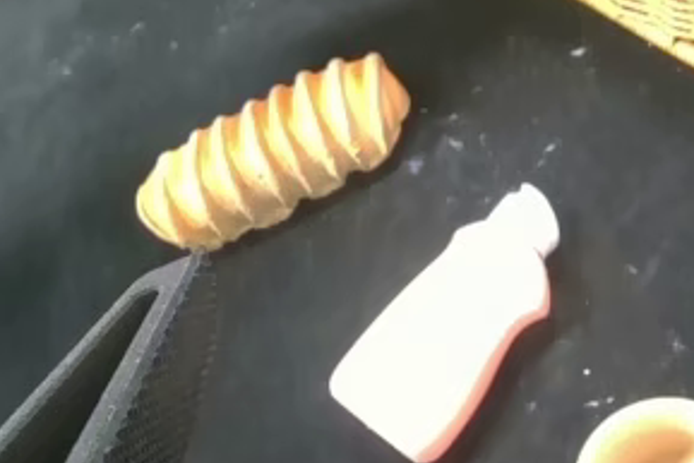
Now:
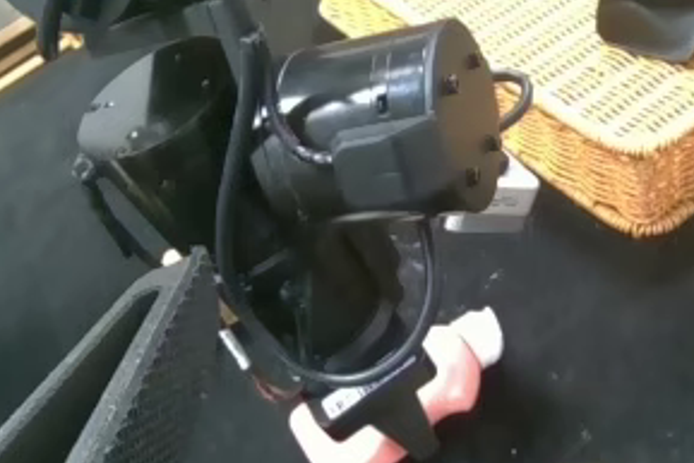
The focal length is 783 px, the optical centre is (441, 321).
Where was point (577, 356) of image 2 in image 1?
[661, 242]
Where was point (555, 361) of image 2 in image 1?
[635, 249]
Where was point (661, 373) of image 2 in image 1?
out of view
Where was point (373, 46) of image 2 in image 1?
out of view
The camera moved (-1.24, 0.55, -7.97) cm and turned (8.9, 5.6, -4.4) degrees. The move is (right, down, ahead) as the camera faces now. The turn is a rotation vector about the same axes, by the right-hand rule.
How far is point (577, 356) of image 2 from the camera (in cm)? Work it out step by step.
Match in image 1: (661, 242)
Lens distortion: small
Without the rotation = (661, 242) rotated by (-8.9, -5.6, 4.4) degrees = (581, 378)
Shift in y = 378 - 356 = 22 px
Pixels from centre = 378 - 321 = 57 px
Depth = (focal length * move down - pixels from centre * move ahead) / shift = (783 * 0.55 - 57 * (-7.97)) / 22 = (430.65 - (-454.29)) / 22 = 884.94 / 22 = 40.2 cm
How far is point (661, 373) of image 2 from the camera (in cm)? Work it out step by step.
Match in image 1: out of view, so can't triangulate
Estimated depth ≈ 38.2 cm
